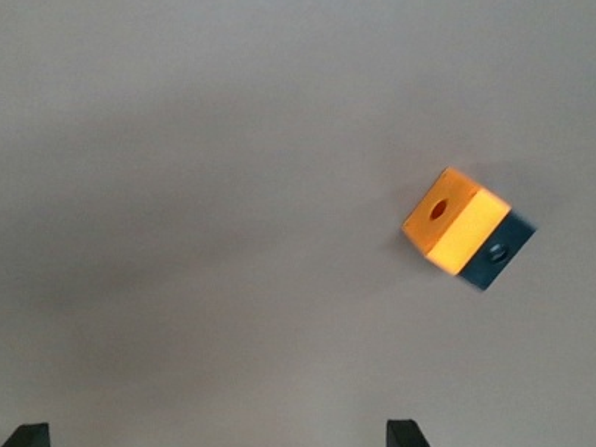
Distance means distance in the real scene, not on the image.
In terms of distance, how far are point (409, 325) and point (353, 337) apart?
2.28 inches

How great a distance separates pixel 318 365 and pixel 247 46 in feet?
1.059

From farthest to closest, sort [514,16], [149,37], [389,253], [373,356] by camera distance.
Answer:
1. [373,356]
2. [389,253]
3. [514,16]
4. [149,37]

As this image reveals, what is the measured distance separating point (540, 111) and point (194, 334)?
0.386m

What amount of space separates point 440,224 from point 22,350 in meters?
0.415

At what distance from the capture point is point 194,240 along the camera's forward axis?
52.8 centimetres

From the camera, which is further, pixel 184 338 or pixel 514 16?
pixel 184 338

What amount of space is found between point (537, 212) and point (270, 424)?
0.347m

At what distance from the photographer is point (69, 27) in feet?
1.484

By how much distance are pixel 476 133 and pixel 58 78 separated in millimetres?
370

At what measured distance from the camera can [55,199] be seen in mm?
498

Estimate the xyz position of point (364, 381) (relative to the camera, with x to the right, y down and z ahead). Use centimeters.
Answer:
(6.9, 16.6, 60.4)

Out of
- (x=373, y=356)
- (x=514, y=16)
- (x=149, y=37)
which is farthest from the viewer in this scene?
(x=373, y=356)

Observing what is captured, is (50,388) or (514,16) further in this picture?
(50,388)

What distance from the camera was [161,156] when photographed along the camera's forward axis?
49.8 centimetres

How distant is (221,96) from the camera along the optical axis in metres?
0.487

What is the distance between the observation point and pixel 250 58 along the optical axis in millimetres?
480

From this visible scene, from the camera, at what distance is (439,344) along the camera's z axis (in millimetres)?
599

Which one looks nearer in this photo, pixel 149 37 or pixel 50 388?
pixel 149 37

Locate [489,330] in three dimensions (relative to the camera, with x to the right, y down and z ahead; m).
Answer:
(0.196, 0.110, 0.601)

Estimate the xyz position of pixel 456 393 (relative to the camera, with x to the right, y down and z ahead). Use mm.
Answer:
(170, 183, 623)

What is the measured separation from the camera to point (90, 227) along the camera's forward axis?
51.1 cm

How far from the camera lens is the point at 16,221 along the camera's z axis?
0.500 meters
